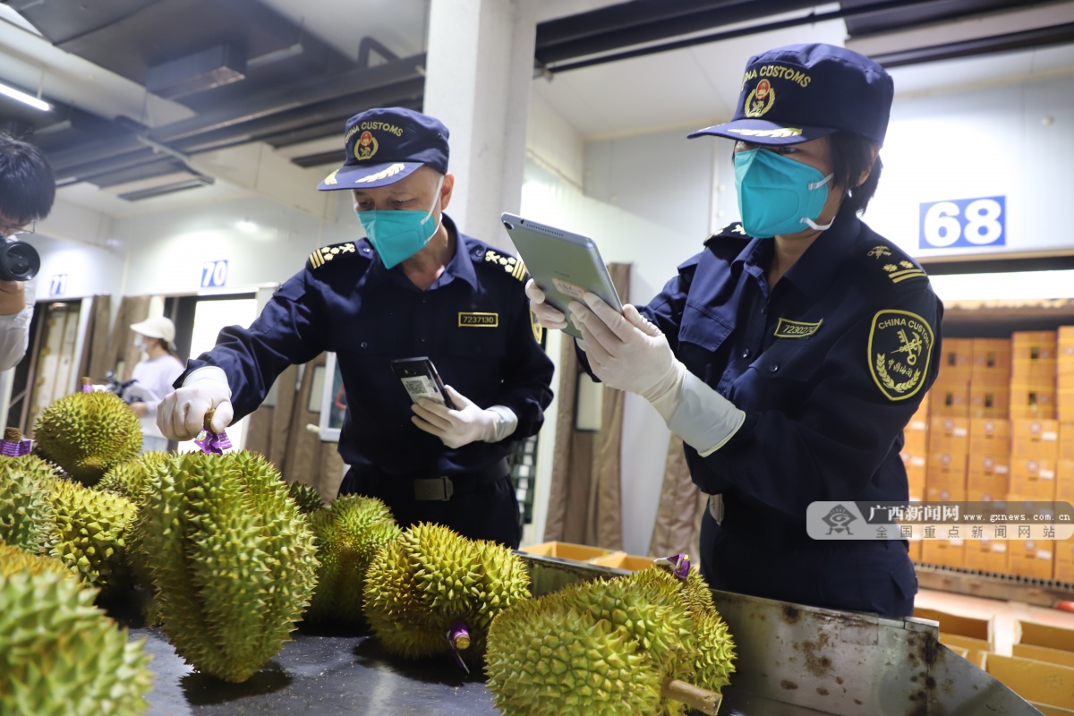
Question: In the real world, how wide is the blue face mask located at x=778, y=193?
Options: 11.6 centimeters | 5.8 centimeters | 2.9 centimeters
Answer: 11.6 centimeters

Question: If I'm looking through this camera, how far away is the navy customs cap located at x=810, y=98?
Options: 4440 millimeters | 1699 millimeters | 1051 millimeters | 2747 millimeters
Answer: 1051 millimeters

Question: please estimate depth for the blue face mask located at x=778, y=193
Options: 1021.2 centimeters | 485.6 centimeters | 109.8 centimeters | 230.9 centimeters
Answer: 109.8 centimeters

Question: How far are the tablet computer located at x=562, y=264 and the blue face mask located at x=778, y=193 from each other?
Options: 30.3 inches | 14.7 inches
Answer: 14.7 inches

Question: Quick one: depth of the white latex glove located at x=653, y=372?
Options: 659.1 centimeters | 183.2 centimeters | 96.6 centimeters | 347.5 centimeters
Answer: 96.6 centimeters

